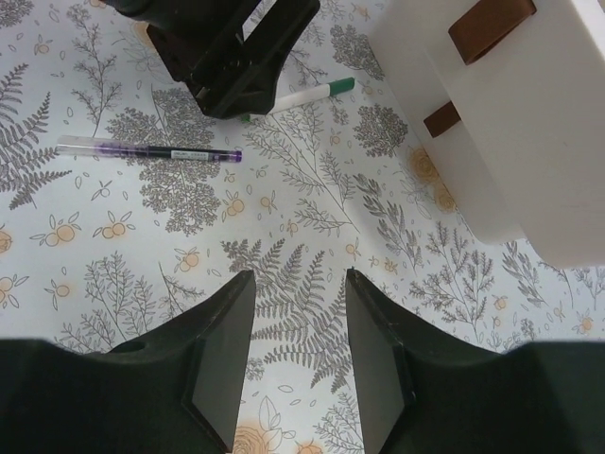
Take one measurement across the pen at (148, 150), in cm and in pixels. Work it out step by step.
True size ≈ 14.0 cm
Opposite edges: (58, 145), (241, 156)
Apparent size = √((241 - 58)² + (156 - 145)²) = 183 px
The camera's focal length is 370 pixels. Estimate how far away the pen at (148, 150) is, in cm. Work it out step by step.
Distance = focal length · true size / apparent size = 370 · 14.0 / 183 = 28.3 cm
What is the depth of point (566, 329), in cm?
39.4
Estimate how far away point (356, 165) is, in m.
0.36
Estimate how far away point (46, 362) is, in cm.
3.5
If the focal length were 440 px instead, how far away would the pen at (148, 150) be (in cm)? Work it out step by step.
Distance = focal length · true size / apparent size = 440 · 14.0 / 183 = 33.7 cm
